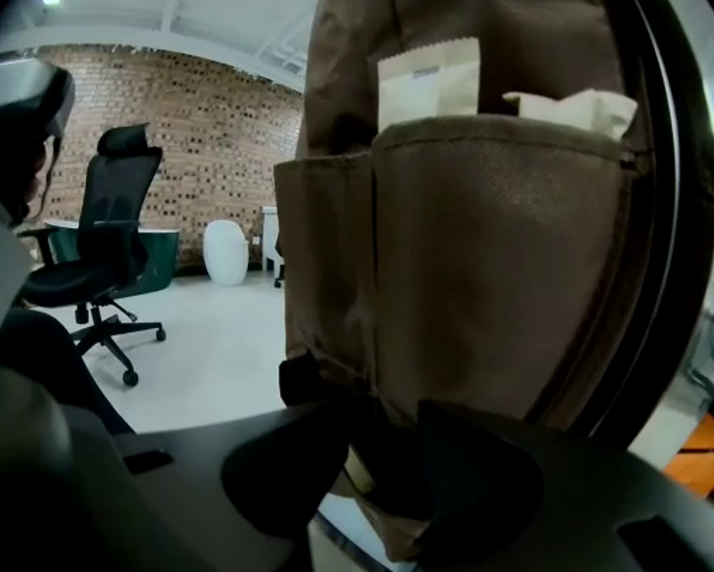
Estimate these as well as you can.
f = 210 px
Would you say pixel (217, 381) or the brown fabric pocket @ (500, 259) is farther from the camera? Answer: pixel (217, 381)
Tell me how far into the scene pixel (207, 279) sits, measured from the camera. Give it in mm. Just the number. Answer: 2078
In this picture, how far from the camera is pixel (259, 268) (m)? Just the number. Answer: 2.651
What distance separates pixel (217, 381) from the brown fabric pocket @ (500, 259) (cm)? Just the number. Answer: 110.3
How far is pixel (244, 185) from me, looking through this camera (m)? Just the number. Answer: 2.250
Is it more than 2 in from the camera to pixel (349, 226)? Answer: yes
